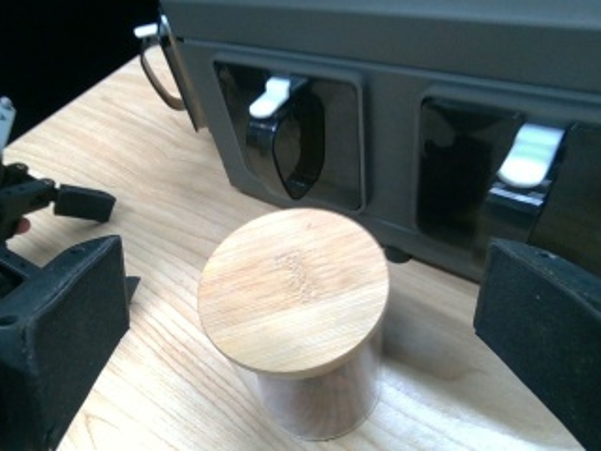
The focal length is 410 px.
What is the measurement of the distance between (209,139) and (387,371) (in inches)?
9.64

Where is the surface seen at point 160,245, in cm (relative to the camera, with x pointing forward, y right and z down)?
(28.1, -9.9, 1.4)

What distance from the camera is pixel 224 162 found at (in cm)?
27.8

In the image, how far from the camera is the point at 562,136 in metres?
0.14

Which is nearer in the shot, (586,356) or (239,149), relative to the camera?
(586,356)

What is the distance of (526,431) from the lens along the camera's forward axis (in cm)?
17.9

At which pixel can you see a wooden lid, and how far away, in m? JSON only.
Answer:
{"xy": [293, 282], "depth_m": 0.142}

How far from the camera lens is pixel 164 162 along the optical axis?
34.5 centimetres

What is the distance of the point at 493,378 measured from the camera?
0.20 m

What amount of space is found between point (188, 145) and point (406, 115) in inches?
9.26

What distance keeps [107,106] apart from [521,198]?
425 millimetres

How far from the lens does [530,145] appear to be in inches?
5.45

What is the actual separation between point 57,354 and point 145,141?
340 millimetres

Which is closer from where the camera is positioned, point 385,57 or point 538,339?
point 538,339

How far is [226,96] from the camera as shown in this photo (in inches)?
8.58

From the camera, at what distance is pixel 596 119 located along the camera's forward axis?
0.13 meters

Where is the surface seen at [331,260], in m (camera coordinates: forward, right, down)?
(0.146, 0.011, 0.012)

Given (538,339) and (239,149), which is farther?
(239,149)
